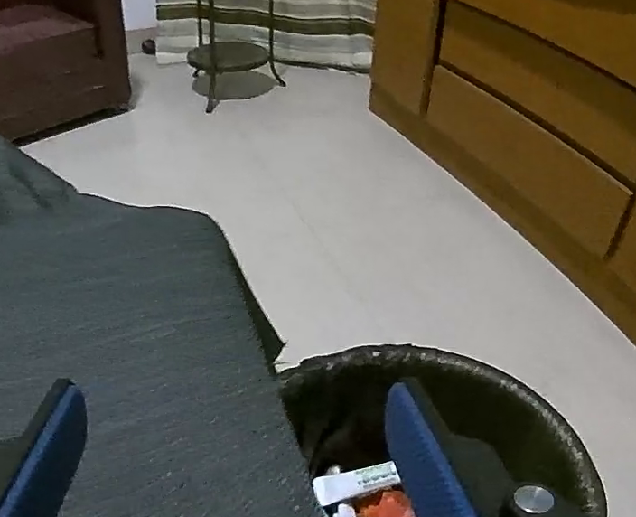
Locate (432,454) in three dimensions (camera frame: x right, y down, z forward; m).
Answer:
(0.021, 0.034, 0.092)

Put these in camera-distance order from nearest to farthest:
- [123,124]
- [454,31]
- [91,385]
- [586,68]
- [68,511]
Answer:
1. [68,511]
2. [91,385]
3. [586,68]
4. [454,31]
5. [123,124]

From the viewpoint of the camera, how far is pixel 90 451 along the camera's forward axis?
177mm

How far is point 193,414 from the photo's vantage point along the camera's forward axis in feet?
0.639

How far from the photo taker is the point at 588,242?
110.2 centimetres

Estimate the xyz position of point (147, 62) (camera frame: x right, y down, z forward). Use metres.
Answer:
(-0.666, -0.788, 2.063)

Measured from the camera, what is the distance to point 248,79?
1.870 meters

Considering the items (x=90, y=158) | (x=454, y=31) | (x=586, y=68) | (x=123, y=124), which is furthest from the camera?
(x=123, y=124)

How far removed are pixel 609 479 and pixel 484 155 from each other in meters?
0.831

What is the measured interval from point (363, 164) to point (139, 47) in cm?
123.2

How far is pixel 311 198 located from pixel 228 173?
242 mm

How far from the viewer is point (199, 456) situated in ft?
0.595

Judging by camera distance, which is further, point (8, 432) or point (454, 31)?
point (454, 31)

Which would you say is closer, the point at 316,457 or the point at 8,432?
the point at 8,432

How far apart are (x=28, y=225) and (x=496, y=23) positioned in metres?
1.133

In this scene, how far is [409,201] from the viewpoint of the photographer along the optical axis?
1.407 m

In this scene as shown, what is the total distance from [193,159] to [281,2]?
78.5cm

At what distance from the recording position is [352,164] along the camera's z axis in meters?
1.526

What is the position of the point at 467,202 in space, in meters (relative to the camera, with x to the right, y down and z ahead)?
(0.393, -0.145, 1.418)

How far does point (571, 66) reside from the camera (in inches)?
39.36

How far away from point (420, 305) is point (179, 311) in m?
0.929

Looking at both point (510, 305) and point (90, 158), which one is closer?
point (510, 305)

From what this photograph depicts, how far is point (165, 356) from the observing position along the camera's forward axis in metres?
0.215
